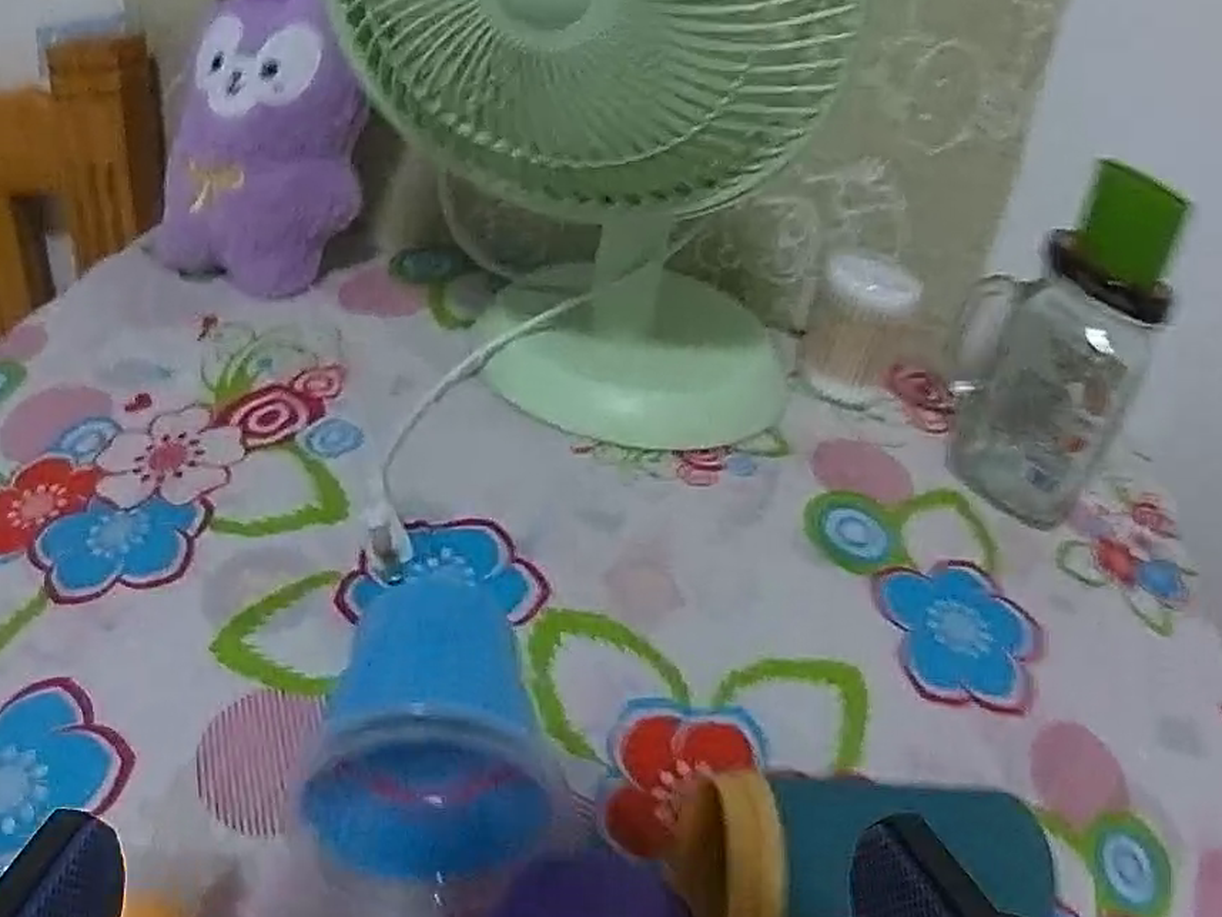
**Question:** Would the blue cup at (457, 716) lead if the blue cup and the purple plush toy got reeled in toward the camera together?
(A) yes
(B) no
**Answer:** A

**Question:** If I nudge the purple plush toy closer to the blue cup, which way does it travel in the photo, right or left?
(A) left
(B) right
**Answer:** B

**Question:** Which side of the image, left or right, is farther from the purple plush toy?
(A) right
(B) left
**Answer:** A

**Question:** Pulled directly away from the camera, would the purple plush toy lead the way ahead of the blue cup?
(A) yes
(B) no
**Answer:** A

